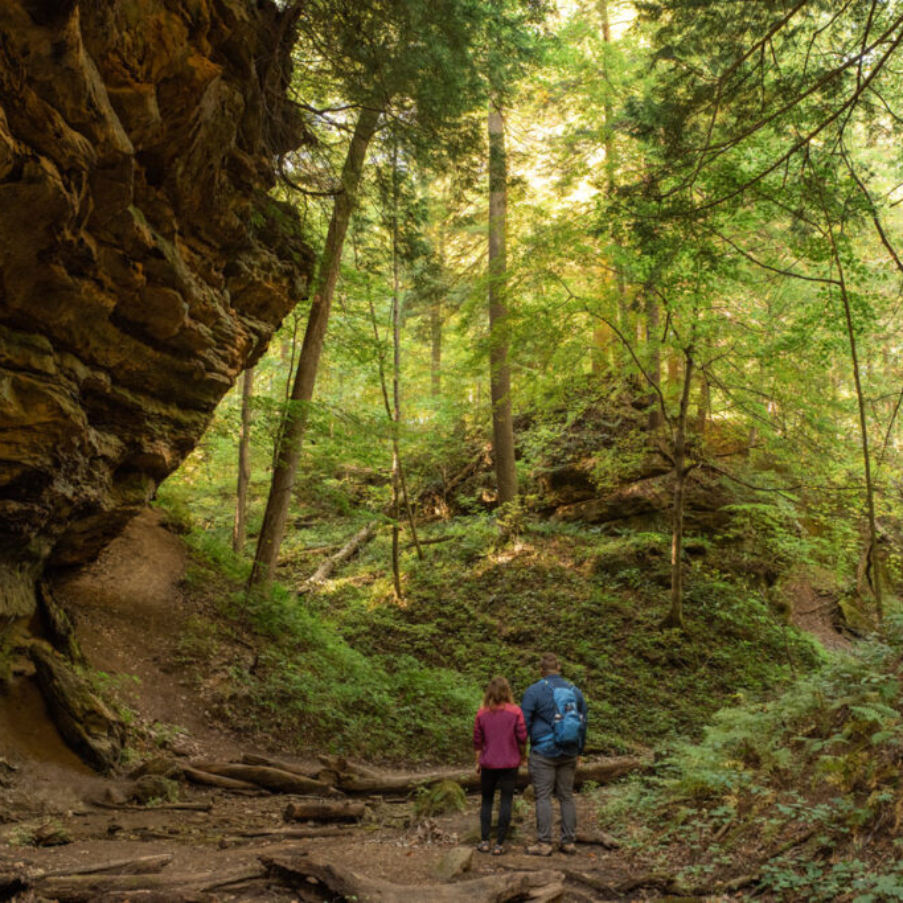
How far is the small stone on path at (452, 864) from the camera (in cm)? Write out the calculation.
Opposite edges: (435, 875), (474, 850)
Physical size ≈ 37.6 cm
Apparent size = √((474 - 435)² + (875 - 850)²) = 46 px
Focal length ≈ 720 px
Depth = focal length × physical size / apparent size = 720 × 37.6 / 46 = 588.5 cm
